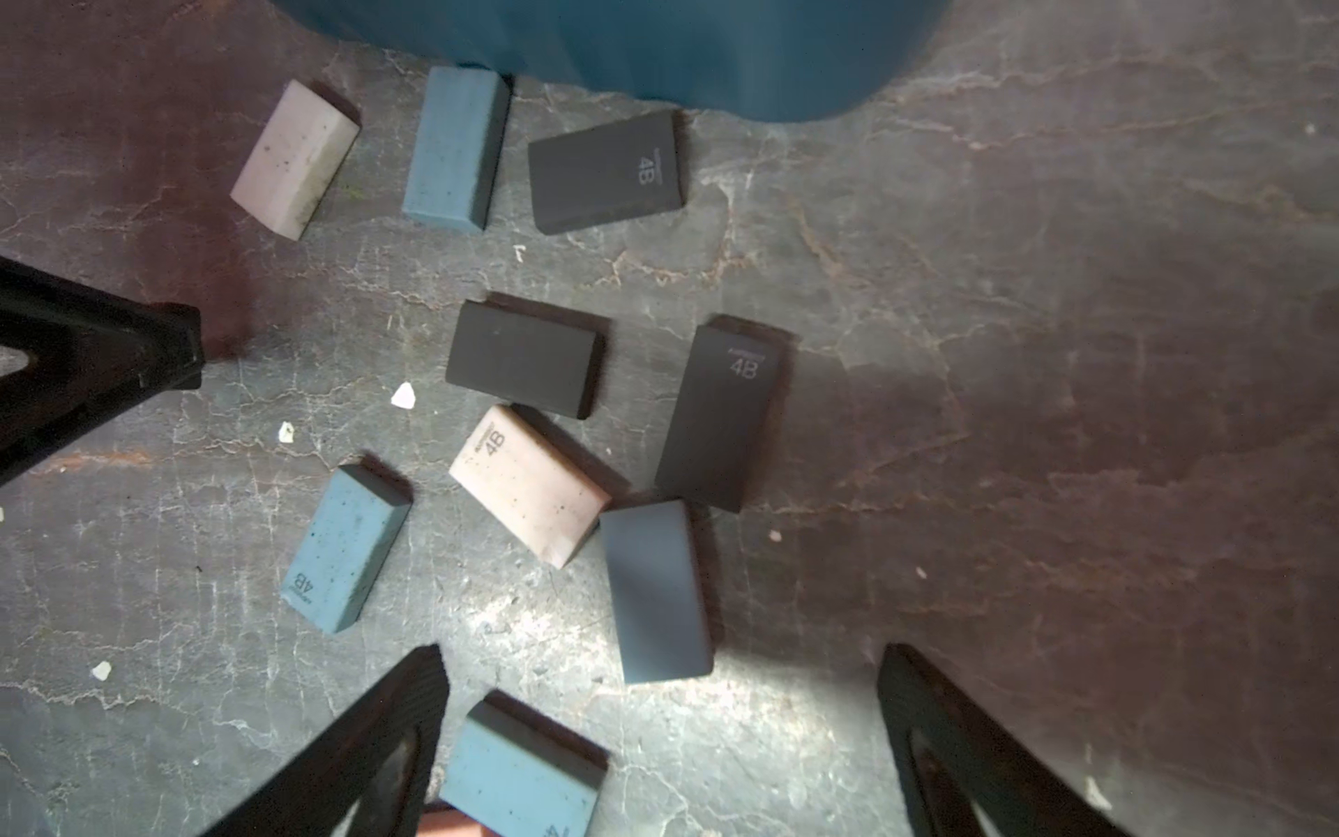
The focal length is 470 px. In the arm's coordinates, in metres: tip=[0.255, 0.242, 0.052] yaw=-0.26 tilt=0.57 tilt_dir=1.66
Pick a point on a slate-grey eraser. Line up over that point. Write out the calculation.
Slate-grey eraser: pixel (657, 591)
Where the gripper would land: (689, 620)
Error right in the picture ≈ -0.009 m
Error up in the picture ≈ 0.007 m
Picture right, in the arm's axes = (cos(yaw), sin(yaw)) = (cos(-0.26), sin(-0.26)) = (0.966, -0.257)
Picture up, in the arm's axes = (-sin(yaw), cos(yaw)) = (0.257, 0.966)
Move = error right · picture right + error up · picture up = -0.009 · (0.966, -0.257) + 0.007 · (0.257, 0.966) = (-0.007, 0.009) m
Target = tip + move = (0.255, 0.242) + (-0.007, 0.009) = (0.248, 0.251) m
Distance to move = √((-0.007)² + 0.009²) = 0.011 m
Lined up already (within 0.02 m)? 0.011 < 0.02, so yes
